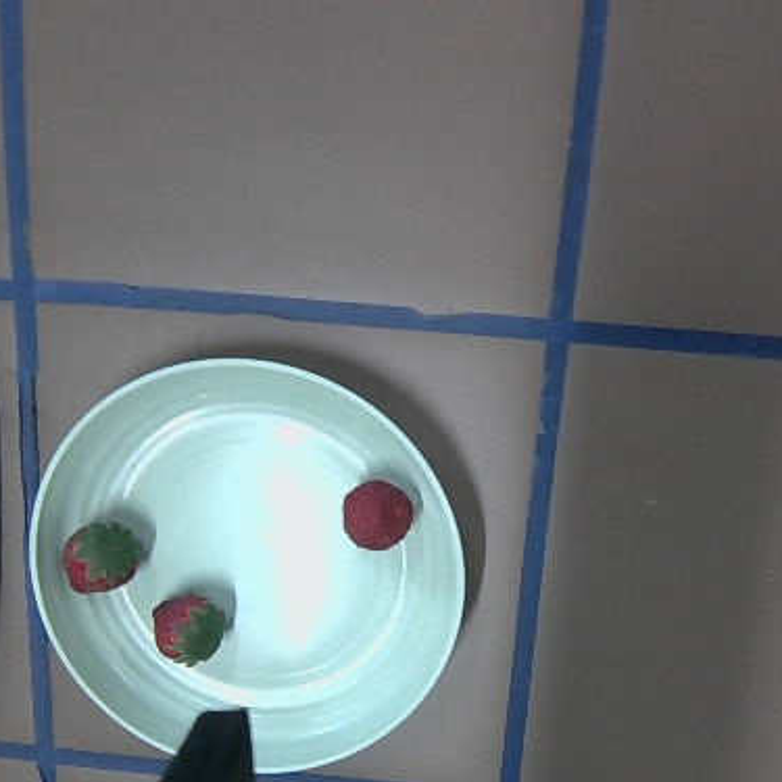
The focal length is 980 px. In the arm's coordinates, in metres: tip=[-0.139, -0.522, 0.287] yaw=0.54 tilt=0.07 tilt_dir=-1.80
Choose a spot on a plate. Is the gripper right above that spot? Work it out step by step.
Plate: pixel (228, 459)
Going straight down, the gripper lands at: (543, 423)
Error right in the picture ≈ -0.142 m
Error up in the picture ≈ -0.015 m
Picture right, in the arm's axes = (cos(yaw), sin(yaw)) = (cos(0.54), sin(0.54)) = (0.858, 0.514)
Picture up, in the arm's axes = (-sin(yaw), cos(yaw)) = (-0.514, 0.858)
Move = error right × picture right + error up × picture up = -0.142 × (0.858, 0.514) + (-0.015) × (-0.514, 0.858) = (-0.114, -0.086) m
New position = tip + move = (-0.139, -0.522) + (-0.114, -0.086) = (-0.253, -0.608) m
Distance to move = √((-0.114)² + (-0.086)²) = 0.143 m
Lined up (within 0.02 m)? 0.143 ≥ 0.02, so no
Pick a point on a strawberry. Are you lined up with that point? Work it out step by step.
Strawberry: pixel (190, 624)
Going straight down, the gripper lands at: (543, 423)
Error right in the picture ≈ -0.157 m
Error up in the picture ≈ -0.085 m
Picture right, in the arm's axes = (cos(yaw), sin(yaw)) = (cos(0.54), sin(0.54)) = (0.858, 0.514)
Picture up, in the arm's axes = (-sin(yaw), cos(yaw)) = (-0.514, 0.858)
Move = error right × picture right + error up × picture up = -0.157 × (0.858, 0.514) + (-0.085) × (-0.514, 0.858) = (-0.091, -0.154) m
New position = tip + move = (-0.139, -0.522) + (-0.091, -0.154) = (-0.230, -0.676) m
Distance to move = √((-0.091)² + (-0.154)²) = 0.179 m
Lined up (within 0.02 m)? 0.179 ≥ 0.02, so no
